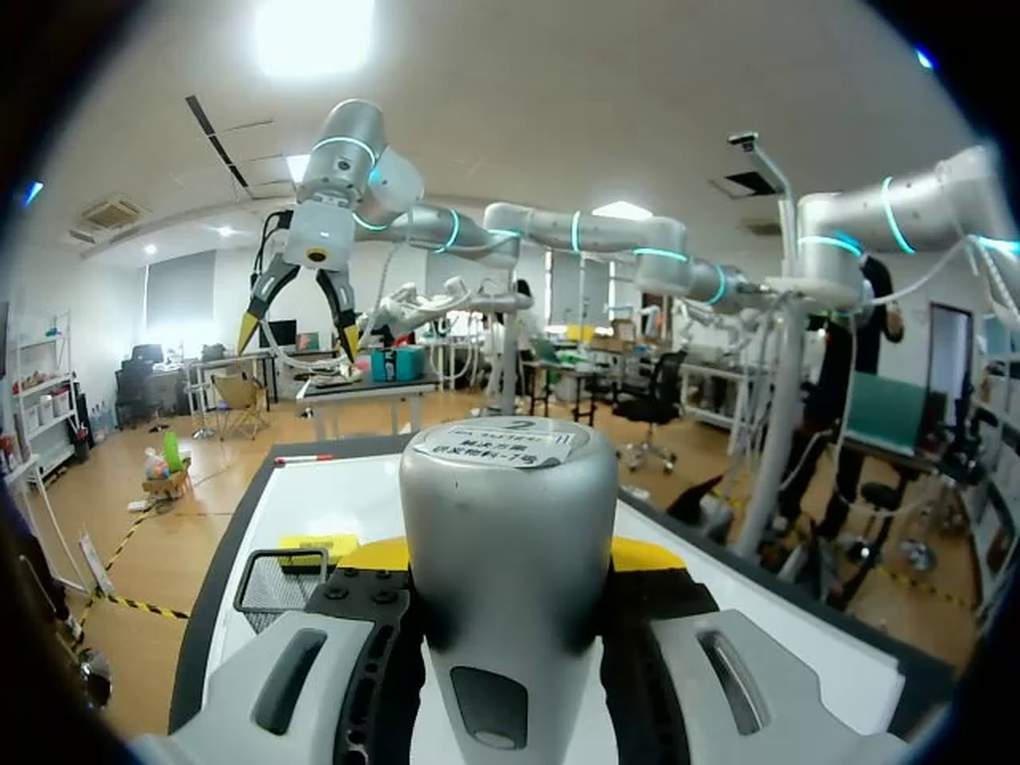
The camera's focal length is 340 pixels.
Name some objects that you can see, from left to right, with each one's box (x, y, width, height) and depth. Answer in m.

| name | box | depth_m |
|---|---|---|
| wooden folding chair | [212, 373, 56, 67] | 2.544 |
| black wire mesh basket | [234, 548, 94, 86] | 0.271 |
| computer monitor | [260, 320, 36, 27] | 3.872 |
| yellow block | [279, 534, 80, 32] | 0.335 |
| yellow block | [343, 537, 342, 35] | 0.090 |
| teal box | [371, 346, 55, 36] | 1.614 |
| laptop | [531, 336, 30, 29] | 2.799 |
| black office chair | [614, 352, 73, 121] | 2.379 |

